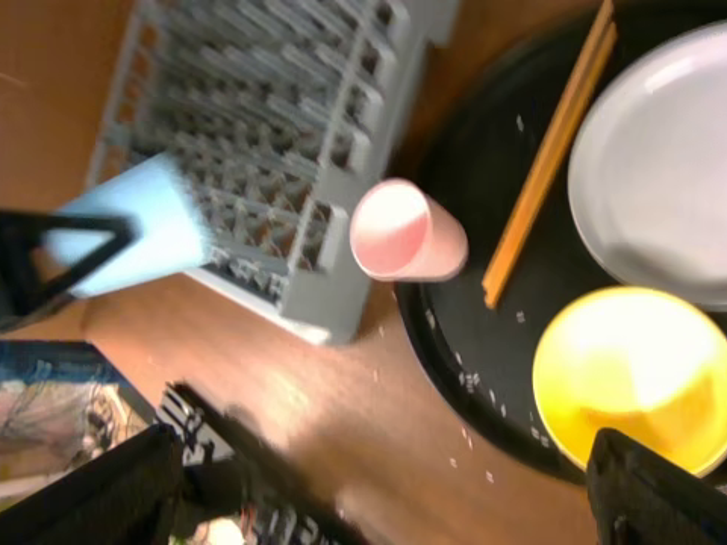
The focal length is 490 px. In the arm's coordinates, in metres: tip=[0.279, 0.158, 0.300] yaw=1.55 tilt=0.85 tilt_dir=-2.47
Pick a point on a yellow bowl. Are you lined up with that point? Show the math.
Yellow bowl: pixel (636, 364)
Where the gripper would land if it went straight down: (645, 390)
Error right in the picture ≈ -0.003 m
Error up in the picture ≈ 0.018 m
Picture right, in the arm's axes = (cos(yaw), sin(yaw)) = (cos(1.55), sin(1.55)) = (0.021, 1.000)
Picture up, in the arm's axes = (-sin(yaw), cos(yaw)) = (-1.000, 0.021)
Move = error right * picture right + error up * picture up = -0.003 * (0.021, 1.000) + 0.018 * (-1.000, 0.021) = (-0.018, -0.003) m
Target = tip + move = (0.279, 0.158) + (-0.018, -0.003) = (0.261, 0.155) m
Length of the move = sqrt((-0.018)^2 + (-0.003)^2) = 0.018 m
Lined up (within 0.02 m)? 0.018 < 0.02, so yes
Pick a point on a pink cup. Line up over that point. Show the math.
Pink cup: pixel (408, 236)
Where the gripper would land if it went straight down: (645, 390)
Error right in the picture ≈ -0.169 m
Error up in the picture ≈ 0.126 m
Picture right, in the arm's axes = (cos(yaw), sin(yaw)) = (cos(1.55), sin(1.55)) = (0.021, 1.000)
Picture up, in the arm's axes = (-sin(yaw), cos(yaw)) = (-1.000, 0.021)
Move = error right * picture right + error up * picture up = -0.169 * (0.021, 1.000) + 0.126 * (-1.000, 0.021) = (-0.130, -0.166) m
Target = tip + move = (0.279, 0.158) + (-0.130, -0.166) = (0.149, -0.008) m
Length of the move = sqrt((-0.130)^2 + (-0.166)^2) = 0.211 m
Lined up to begin with (within 0.02 m)? 0.211 >= 0.02, so no
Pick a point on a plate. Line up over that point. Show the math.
Plate: pixel (721, 167)
Where the gripper would land if it went straight down: (645, 390)
Error right in the picture ≈ 0.060 m
Error up in the picture ≈ 0.151 m
Picture right, in the arm's axes = (cos(yaw), sin(yaw)) = (cos(1.55), sin(1.55)) = (0.021, 1.000)
Picture up, in the arm's axes = (-sin(yaw), cos(yaw)) = (-1.000, 0.021)
Move = error right * picture right + error up * picture up = 0.060 * (0.021, 1.000) + 0.151 * (-1.000, 0.021) = (-0.150, 0.063) m
Target = tip + move = (0.279, 0.158) + (-0.150, 0.063) = (0.129, 0.221) m
Length of the move = sqrt((-0.150)^2 + 0.063^2) = 0.163 m
Lined up to begin with (within 0.02 m)? 0.163 >= 0.02, so no
